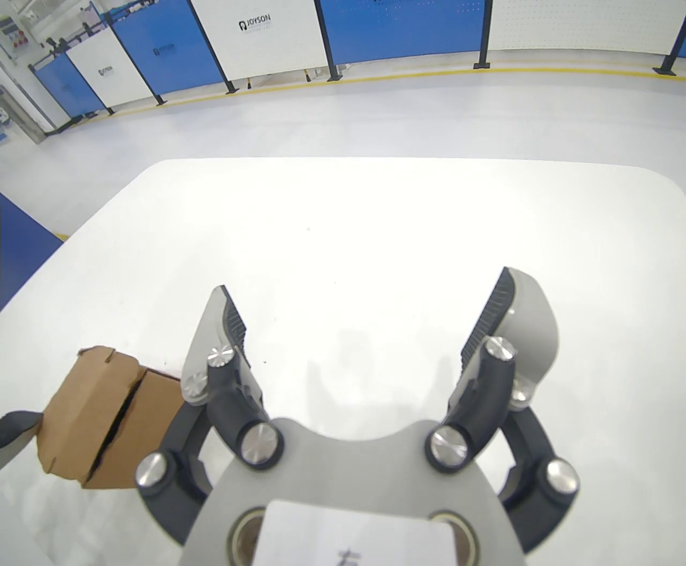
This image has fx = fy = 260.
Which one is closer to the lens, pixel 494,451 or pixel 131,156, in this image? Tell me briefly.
Pixel 494,451 is nearer.

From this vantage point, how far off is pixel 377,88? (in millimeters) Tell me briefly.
Approximately 2498 millimeters.

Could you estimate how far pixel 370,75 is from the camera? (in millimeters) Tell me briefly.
The camera is 2770 millimeters from pixel 370,75.

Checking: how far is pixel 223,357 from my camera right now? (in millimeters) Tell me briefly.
Close to 79 millimeters.

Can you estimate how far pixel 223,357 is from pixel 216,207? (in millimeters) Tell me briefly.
About 437 millimeters apart.

